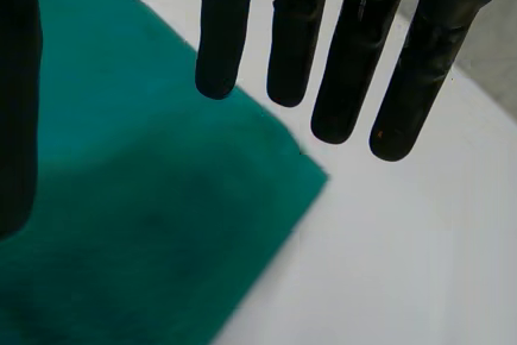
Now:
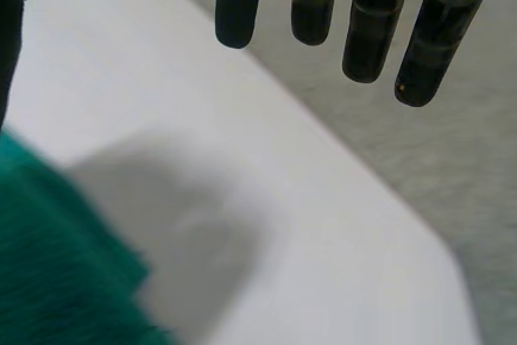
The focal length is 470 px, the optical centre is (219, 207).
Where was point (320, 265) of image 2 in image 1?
[428, 167]
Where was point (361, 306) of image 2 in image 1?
[459, 195]
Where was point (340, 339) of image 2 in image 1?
[442, 215]
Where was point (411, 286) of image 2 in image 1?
[501, 182]
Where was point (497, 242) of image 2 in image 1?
out of view
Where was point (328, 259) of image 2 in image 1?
[435, 162]
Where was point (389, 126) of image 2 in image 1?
[493, 43]
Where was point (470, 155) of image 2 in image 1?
out of view
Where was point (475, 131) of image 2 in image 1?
out of view
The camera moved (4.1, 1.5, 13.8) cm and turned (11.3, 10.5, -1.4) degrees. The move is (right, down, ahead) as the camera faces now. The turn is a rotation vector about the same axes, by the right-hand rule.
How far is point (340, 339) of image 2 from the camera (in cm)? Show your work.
Same point in image 1: (442, 215)
Lens distortion: small
Corrected for the turn = (442, 215) rotated by (-11.3, -10.5, 1.4) degrees = (346, 310)
Parallax in y = 310 − 339 = -29 px
Pixels from centre = 310 − 207 = 103 px
Depth = (focal length × move down − pixels from centre × move ahead) ÷ parallax = (470 × 1.5 − 103 × 13.8) ÷ (-29) = (705 − 1421.4) ÷ (-29) = -716.4 ÷ (-29) = 24.7 cm
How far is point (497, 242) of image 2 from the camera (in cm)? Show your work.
Same point in image 1: out of view, so can't triangulate
Estimated depth ≈ 52.5 cm
